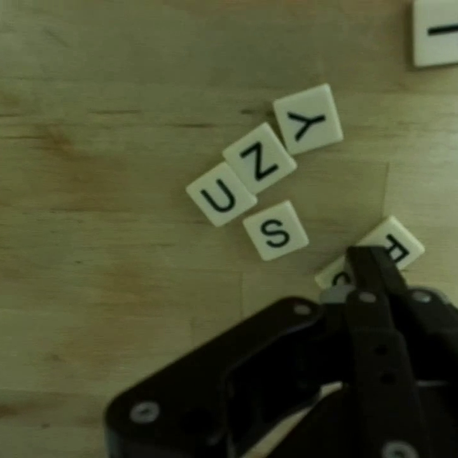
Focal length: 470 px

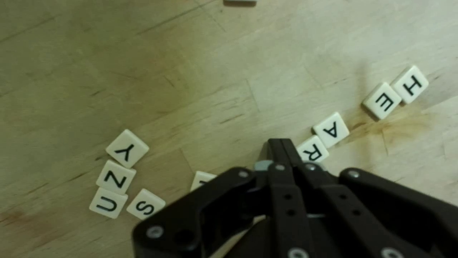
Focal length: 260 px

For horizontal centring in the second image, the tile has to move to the right.
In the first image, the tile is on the right.
